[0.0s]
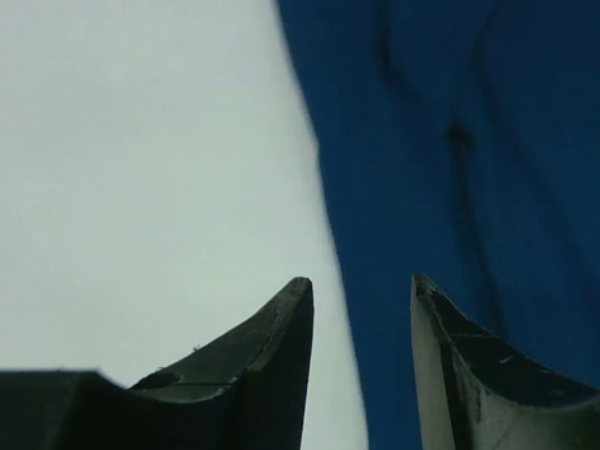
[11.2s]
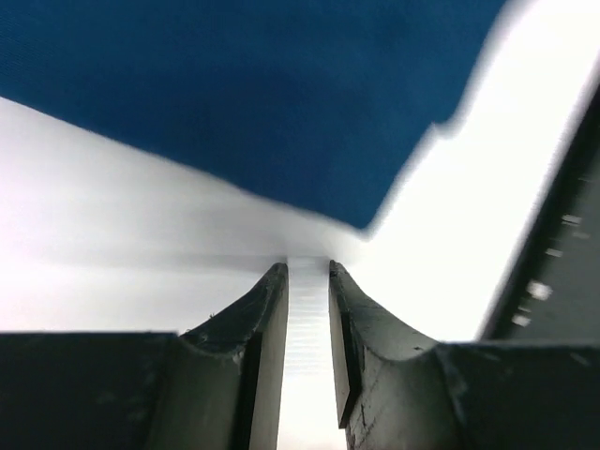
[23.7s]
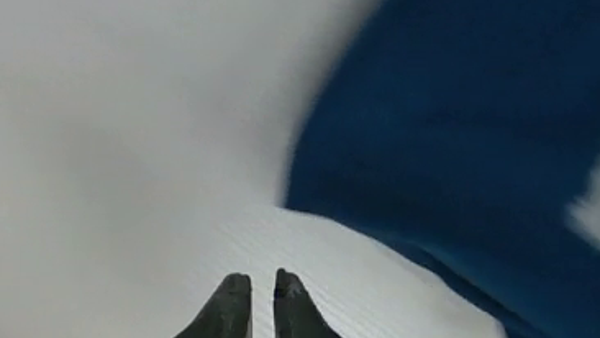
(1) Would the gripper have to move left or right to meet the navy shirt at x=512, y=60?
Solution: Right.
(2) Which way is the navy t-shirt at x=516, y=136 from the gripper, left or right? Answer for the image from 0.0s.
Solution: Hmm, right.
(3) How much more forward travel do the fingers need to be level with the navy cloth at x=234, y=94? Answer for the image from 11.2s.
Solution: About 22 mm, forward only.
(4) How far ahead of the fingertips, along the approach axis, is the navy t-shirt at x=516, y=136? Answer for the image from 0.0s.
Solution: Around 133 mm forward.
